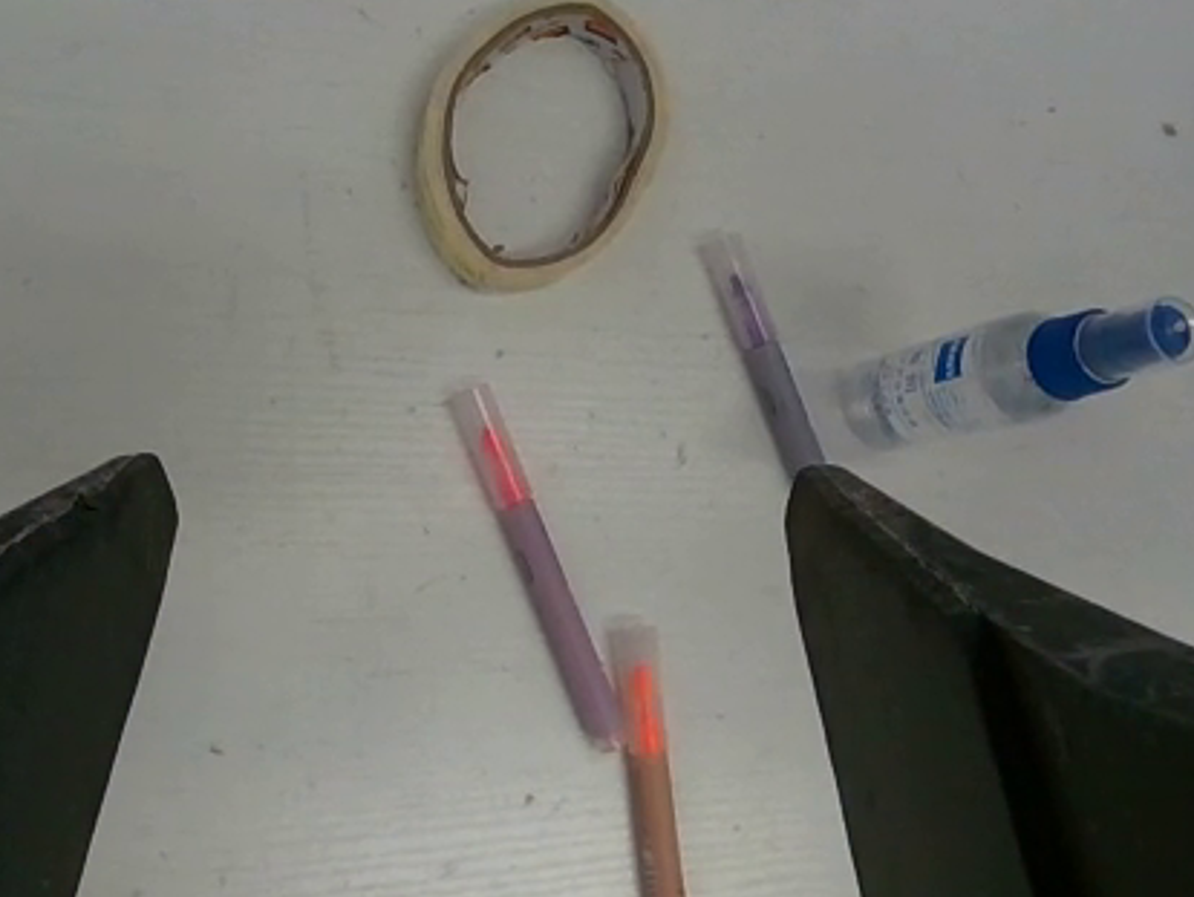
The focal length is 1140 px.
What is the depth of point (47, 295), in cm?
33.7
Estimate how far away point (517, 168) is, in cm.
38.0
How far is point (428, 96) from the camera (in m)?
0.38
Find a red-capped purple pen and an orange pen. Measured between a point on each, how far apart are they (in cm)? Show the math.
Red-capped purple pen: pixel (543, 566), depth ~ 34.9 cm
Orange pen: pixel (659, 858), depth ~ 34.5 cm
Difference across the image ~ 9.5 cm
Depth difference = 34.9 - 34.5 = 0.4 cm
Total distance = sqrt(difference across the image**2 + depth difference**2) = sqrt(9.5**2 + 0.4**2) = 9.5 cm
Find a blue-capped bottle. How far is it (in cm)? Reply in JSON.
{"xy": [1013, 364], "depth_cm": 31.2}
